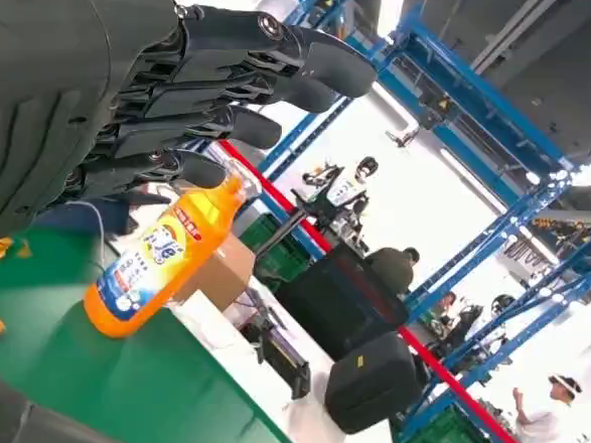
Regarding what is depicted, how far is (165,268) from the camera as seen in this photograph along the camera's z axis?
0.547 meters

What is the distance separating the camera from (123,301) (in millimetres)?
551

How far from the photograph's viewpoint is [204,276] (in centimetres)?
79.7

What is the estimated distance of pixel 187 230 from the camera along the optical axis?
0.542 m
